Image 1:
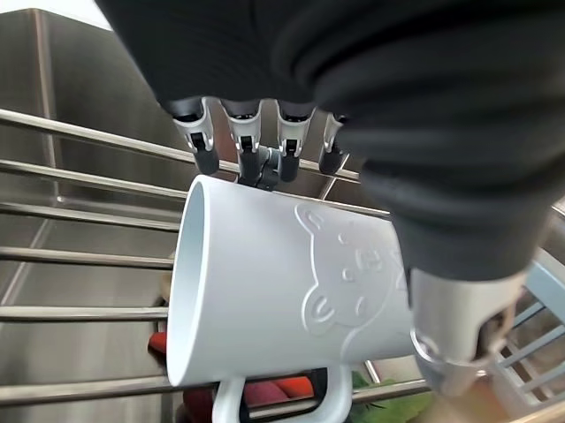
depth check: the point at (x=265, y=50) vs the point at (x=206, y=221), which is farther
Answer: the point at (x=206, y=221)
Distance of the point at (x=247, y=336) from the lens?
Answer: 10.2 cm
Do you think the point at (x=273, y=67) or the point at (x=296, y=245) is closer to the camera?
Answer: the point at (x=273, y=67)
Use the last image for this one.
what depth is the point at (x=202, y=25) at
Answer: 6.0 cm
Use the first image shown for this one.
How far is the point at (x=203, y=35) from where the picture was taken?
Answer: 6.3 cm
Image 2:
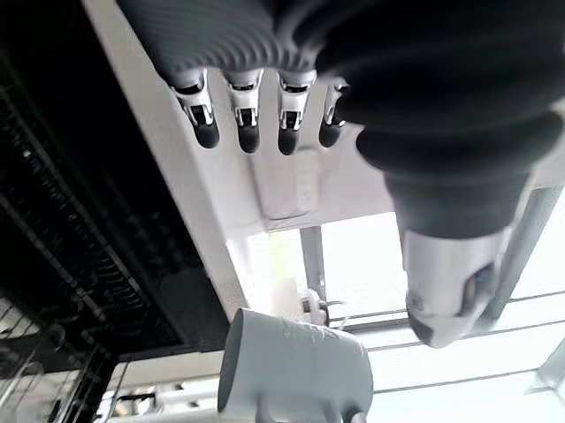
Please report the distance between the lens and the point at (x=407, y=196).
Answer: 6.3 cm
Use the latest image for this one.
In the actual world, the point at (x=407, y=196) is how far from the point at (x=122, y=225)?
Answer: 36.3 cm
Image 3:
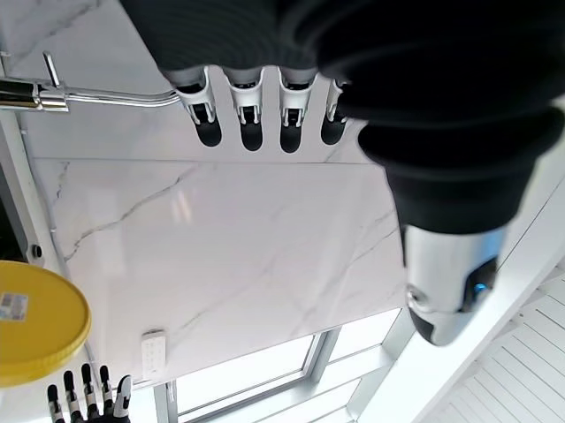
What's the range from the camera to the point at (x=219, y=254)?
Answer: 77.0 cm
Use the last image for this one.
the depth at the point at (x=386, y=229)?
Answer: 105.8 cm
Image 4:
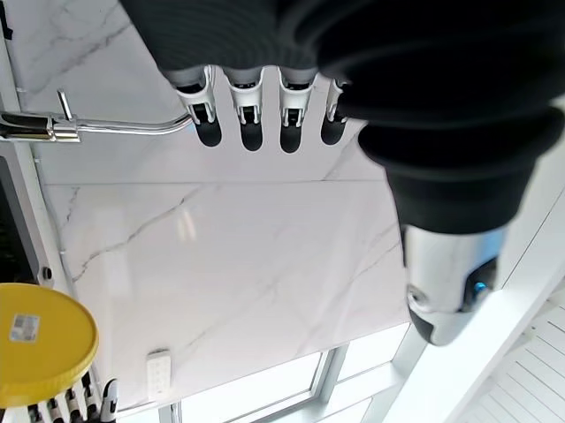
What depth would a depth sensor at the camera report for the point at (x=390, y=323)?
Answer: 131.3 cm
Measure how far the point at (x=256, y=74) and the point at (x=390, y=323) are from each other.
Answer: 145.4 cm
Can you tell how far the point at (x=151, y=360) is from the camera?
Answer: 78.6 cm
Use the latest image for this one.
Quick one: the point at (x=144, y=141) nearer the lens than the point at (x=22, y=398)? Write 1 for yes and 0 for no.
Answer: 0
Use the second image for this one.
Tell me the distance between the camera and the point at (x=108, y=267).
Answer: 38.2 cm
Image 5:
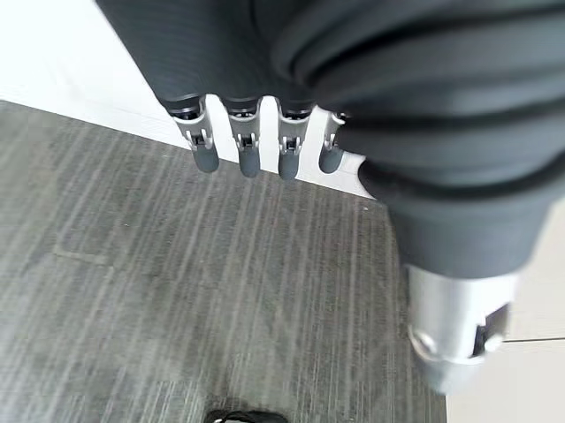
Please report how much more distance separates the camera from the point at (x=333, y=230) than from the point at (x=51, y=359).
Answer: 26.5 cm
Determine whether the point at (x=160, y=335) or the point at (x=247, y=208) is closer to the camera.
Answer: the point at (x=160, y=335)
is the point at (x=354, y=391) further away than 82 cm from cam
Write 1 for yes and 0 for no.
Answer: 0
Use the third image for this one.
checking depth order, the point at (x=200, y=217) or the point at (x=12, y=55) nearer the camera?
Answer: the point at (x=12, y=55)
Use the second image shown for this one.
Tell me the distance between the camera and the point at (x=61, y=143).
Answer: 29.5 cm
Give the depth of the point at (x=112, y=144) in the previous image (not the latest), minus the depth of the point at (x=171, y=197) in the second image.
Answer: 23.5 cm
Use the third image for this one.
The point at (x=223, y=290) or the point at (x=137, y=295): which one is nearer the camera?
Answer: the point at (x=137, y=295)
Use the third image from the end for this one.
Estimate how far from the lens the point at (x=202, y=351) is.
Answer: 92.0 cm
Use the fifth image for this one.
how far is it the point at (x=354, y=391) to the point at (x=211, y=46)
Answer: 76.1 cm
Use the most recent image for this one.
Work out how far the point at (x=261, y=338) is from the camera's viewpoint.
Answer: 64.7 cm
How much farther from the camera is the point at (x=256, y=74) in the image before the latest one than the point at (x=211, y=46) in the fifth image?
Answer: 4.2 cm
